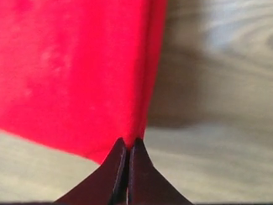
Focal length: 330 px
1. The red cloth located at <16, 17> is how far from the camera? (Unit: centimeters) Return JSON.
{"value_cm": 18.8}
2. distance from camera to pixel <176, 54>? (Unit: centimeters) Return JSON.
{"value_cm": 16.4}
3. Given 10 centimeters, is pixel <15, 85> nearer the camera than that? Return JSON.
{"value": false}
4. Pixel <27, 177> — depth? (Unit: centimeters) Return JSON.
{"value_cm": 27.1}
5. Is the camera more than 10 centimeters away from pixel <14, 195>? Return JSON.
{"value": true}
